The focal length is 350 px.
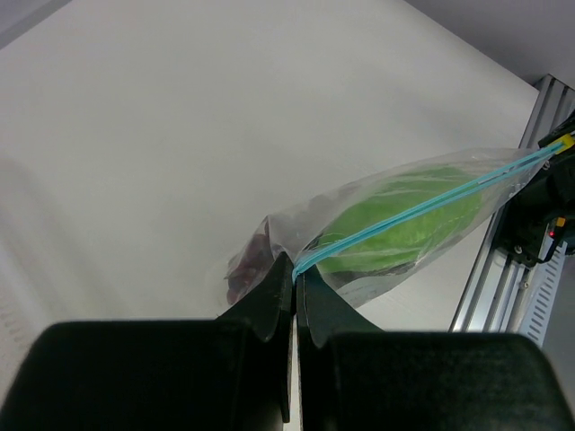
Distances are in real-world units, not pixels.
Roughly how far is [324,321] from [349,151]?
1.542ft

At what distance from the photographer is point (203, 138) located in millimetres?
479

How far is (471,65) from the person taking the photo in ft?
2.129

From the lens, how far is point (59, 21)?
491 millimetres

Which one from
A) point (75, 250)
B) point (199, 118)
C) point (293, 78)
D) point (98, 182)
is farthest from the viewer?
point (293, 78)

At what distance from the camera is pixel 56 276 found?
0.386m

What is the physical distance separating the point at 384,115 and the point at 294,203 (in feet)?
0.725

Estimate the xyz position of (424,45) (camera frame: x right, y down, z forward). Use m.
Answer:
(0.243, -0.313, 0.638)

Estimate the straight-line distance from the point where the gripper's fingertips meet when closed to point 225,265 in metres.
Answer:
0.295

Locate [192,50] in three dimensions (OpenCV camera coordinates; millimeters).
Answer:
(-149, -248, 523)

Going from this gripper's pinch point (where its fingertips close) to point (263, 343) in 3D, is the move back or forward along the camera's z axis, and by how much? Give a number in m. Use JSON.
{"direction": "back", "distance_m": 0.107}

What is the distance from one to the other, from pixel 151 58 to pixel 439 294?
0.529 metres

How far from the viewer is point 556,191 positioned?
48.9 cm

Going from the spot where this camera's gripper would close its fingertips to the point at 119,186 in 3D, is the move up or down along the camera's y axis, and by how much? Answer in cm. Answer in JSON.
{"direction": "up", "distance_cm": 5.6}

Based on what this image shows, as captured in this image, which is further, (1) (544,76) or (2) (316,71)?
(1) (544,76)

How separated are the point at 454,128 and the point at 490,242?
0.651ft

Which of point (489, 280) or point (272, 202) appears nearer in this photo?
point (272, 202)

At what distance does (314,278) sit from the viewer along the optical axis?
0.109 m

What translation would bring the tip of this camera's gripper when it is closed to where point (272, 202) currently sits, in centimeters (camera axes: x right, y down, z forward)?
(-2.7, -3.7, 32.2)

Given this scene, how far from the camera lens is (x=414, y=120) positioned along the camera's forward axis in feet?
1.878

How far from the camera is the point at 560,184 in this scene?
461 millimetres

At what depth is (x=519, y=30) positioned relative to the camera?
643mm

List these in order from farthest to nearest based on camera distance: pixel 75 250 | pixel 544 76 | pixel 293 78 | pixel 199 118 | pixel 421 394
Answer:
pixel 544 76
pixel 293 78
pixel 199 118
pixel 75 250
pixel 421 394

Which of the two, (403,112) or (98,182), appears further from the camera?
(403,112)

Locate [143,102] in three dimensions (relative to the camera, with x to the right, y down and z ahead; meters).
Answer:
(-0.204, -0.155, 0.477)

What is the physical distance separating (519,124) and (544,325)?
35.1 centimetres

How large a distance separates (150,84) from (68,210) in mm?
204
